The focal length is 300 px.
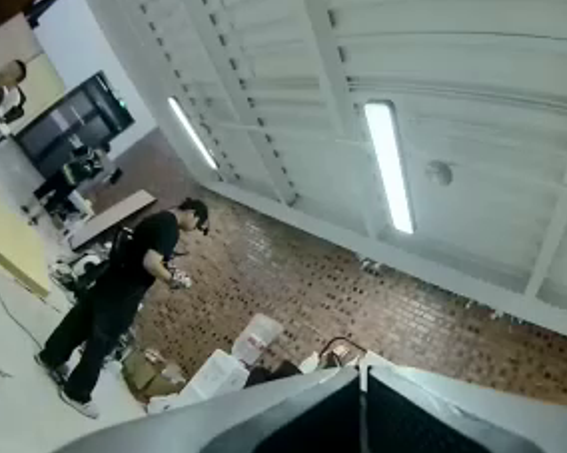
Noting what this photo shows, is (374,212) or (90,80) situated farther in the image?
(90,80)

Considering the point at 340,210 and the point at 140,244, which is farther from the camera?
the point at 340,210

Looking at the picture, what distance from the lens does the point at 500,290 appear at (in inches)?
80.61

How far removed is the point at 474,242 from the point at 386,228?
915mm

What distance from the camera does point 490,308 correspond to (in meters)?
2.000

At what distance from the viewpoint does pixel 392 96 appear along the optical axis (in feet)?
5.919

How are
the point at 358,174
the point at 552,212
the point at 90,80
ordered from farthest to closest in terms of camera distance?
the point at 90,80 → the point at 358,174 → the point at 552,212

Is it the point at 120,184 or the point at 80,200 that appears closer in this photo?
the point at 80,200

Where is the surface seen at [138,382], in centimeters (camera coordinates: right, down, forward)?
(-122.9, 126.2, 233.7)

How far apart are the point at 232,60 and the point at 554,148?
279.8 centimetres

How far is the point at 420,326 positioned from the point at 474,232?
0.885 meters

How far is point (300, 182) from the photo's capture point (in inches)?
142.21

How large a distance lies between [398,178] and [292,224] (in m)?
1.959

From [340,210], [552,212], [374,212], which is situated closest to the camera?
[552,212]

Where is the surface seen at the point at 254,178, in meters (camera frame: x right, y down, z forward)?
(-0.431, -0.694, 4.442)

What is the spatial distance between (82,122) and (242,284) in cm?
762.8

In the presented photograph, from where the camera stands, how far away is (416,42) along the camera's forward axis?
55.56 inches

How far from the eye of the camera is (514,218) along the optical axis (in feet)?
5.645

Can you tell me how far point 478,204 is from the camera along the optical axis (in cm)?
189.3

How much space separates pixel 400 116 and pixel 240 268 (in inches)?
93.61

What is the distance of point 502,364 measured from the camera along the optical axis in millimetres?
1697

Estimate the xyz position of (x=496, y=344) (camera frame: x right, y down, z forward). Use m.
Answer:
(1.532, 0.910, 1.807)

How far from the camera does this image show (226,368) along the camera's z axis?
2.422 m
